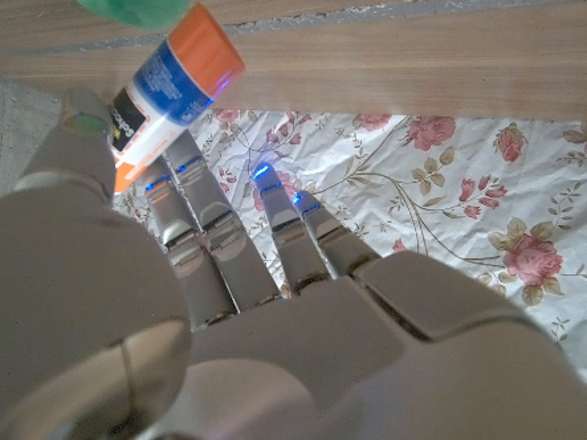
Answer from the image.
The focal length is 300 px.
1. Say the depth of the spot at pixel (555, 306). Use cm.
41.2 cm
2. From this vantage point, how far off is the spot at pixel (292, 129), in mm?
556 mm
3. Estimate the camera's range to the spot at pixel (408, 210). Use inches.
18.9 in
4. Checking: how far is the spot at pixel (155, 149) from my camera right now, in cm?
11.6 cm
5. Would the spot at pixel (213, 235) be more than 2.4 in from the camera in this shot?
Yes
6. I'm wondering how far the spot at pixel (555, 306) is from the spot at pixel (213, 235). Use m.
0.470 m
